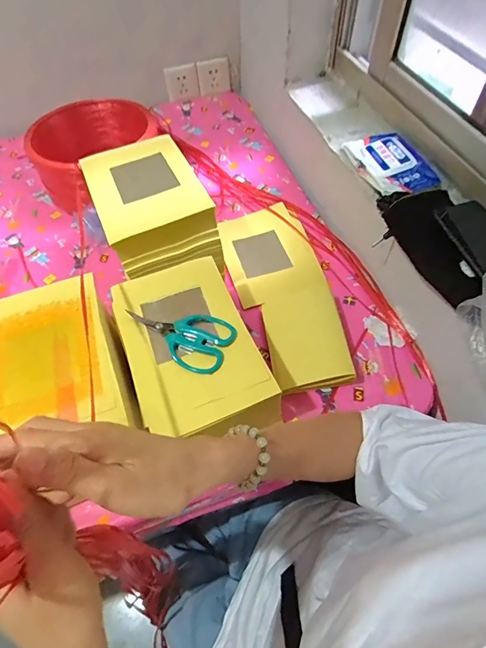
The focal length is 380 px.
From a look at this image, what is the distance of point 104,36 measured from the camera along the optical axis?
91.7cm

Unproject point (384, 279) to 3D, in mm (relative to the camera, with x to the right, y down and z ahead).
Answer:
(234, -74, 626)

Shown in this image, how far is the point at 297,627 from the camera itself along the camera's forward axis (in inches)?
17.11

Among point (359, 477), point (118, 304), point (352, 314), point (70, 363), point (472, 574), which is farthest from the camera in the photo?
point (352, 314)

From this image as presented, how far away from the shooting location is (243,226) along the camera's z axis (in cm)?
75.0

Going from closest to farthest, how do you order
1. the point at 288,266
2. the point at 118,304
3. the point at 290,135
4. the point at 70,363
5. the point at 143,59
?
the point at 70,363 < the point at 118,304 < the point at 288,266 < the point at 290,135 < the point at 143,59

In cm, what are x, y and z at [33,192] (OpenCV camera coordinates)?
(-46.9, -29.4, 84.7)

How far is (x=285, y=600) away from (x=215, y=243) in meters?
0.50

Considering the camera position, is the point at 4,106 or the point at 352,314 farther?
the point at 4,106

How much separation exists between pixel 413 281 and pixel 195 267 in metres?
0.32

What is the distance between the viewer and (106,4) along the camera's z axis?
34.46 inches

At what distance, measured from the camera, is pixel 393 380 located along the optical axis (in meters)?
0.57

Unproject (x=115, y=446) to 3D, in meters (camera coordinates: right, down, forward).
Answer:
(-0.081, 0.077, 0.239)

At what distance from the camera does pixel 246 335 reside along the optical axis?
50.8 cm

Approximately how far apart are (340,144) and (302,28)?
28.1cm

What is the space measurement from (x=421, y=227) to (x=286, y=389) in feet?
0.94

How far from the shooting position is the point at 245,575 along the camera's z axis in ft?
1.90

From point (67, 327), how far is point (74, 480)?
33.0cm

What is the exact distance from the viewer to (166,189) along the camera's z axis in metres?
0.58

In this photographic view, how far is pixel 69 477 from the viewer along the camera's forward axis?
0.690 ft

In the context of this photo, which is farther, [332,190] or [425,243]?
[332,190]

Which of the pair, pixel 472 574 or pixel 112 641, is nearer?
pixel 472 574

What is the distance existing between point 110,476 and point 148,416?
9.33 inches
